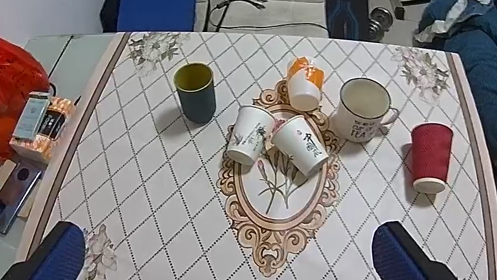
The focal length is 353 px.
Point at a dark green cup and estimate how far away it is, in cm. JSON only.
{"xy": [194, 92], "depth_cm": 60.1}
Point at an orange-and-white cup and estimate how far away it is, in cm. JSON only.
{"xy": [305, 83], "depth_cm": 64.4}
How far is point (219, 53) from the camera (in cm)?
79.8
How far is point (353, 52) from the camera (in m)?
0.777
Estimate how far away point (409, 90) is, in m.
0.701
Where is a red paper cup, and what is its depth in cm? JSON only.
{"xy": [430, 157], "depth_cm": 53.2}
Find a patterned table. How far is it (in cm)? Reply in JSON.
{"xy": [166, 264], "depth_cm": 52.5}
